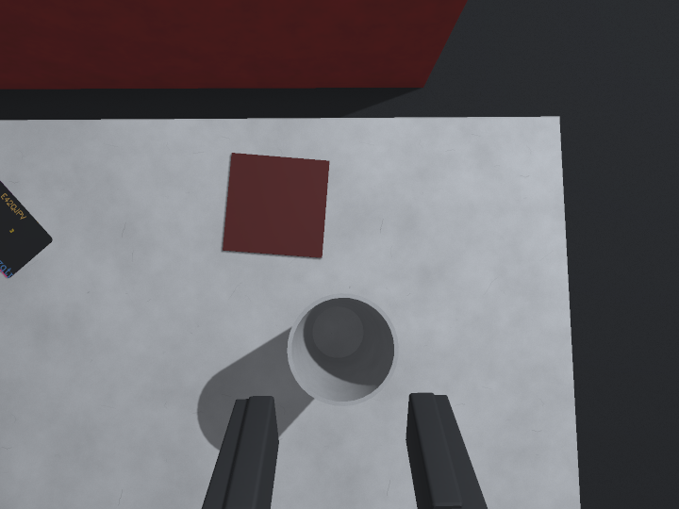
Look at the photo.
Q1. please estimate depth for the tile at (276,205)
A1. approximately 16.7 inches

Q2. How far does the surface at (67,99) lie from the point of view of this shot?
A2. approximately 41.0 inches

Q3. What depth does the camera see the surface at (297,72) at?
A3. approximately 38.7 inches

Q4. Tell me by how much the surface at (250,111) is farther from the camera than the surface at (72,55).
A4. approximately 6.3 inches

